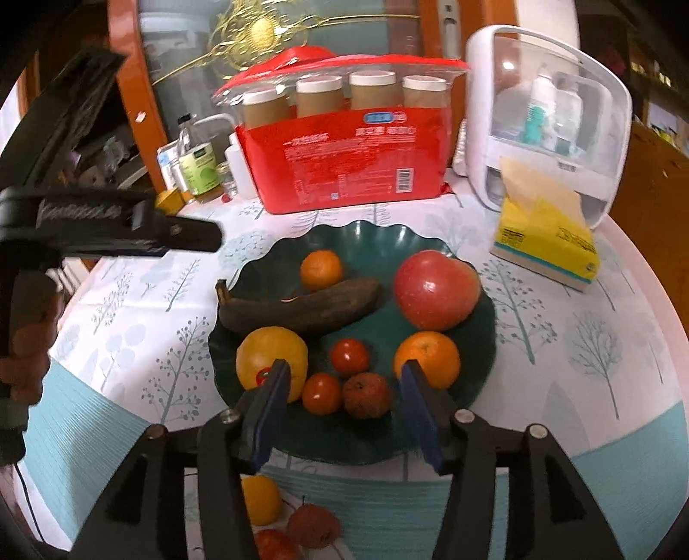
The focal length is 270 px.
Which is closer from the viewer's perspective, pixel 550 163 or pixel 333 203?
pixel 550 163

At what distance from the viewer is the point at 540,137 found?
0.251m

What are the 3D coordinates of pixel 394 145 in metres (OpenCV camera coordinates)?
(0.063, -0.193, 0.293)

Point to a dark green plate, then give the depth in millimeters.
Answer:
(370, 241), 284 millimeters

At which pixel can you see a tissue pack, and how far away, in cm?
(547,232), 21.4 cm

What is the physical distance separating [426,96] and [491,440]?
0.347 metres

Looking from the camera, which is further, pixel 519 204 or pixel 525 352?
pixel 519 204

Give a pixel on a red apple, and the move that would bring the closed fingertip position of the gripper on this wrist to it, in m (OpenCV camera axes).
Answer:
[437,288], offset (0.062, -0.042, 0.043)

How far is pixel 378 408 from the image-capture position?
0.508 feet

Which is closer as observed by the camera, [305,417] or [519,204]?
[305,417]

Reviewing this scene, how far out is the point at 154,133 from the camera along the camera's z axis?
430mm

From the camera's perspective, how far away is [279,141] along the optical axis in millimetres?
278

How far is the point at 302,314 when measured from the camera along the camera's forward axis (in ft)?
0.650

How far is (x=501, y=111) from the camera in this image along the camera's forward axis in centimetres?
28.8

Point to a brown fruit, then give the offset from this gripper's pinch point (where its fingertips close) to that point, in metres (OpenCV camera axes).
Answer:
[366,395], offset (0.012, 0.026, 0.027)

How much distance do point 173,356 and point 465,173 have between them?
1.746ft

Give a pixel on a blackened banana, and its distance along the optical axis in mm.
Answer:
(302,310), 200 mm

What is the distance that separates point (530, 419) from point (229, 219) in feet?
1.569

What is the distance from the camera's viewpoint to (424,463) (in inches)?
5.78

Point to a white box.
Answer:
[551,112]

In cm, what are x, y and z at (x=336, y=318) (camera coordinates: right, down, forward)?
(-0.7, 1.7, 20.3)

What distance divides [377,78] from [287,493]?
409 millimetres

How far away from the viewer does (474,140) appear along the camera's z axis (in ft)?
0.971
